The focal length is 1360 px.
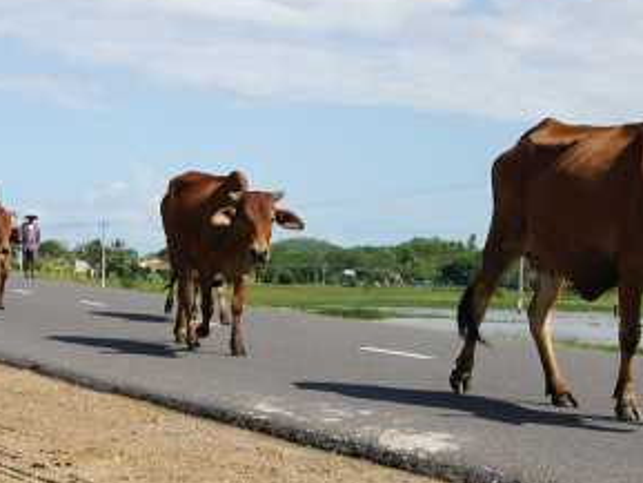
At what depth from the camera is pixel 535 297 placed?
1251 centimetres

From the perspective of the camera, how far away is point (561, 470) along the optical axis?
8450 millimetres

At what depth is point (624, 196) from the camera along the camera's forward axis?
1109 centimetres

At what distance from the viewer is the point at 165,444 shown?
32.0ft

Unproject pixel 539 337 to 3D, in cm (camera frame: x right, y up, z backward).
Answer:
(197, -86, -1225)

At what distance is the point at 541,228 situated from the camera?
39.0 feet

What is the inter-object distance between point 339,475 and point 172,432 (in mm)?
2124

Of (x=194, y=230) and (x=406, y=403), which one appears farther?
(x=194, y=230)

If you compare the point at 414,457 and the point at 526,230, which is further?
the point at 526,230

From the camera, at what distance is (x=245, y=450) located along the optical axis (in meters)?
9.55

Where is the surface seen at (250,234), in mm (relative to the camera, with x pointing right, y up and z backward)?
(-851, 77, -16389)

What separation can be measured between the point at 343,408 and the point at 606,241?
260 centimetres

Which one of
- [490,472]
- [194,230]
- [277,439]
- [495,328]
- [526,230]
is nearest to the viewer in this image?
[490,472]

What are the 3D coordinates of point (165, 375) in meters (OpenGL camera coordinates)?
(-1.61, -1.38, -14.09)

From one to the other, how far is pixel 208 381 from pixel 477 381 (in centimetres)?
273

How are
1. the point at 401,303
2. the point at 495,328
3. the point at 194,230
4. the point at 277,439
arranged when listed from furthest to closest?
1. the point at 401,303
2. the point at 495,328
3. the point at 194,230
4. the point at 277,439

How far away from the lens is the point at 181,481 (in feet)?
27.0

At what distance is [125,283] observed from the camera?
5714 centimetres

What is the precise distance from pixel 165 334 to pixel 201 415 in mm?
8586

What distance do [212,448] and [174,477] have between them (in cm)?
123

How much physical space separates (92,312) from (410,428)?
16290mm

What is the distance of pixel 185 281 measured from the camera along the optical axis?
17833 mm

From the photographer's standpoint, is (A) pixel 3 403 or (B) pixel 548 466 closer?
(B) pixel 548 466
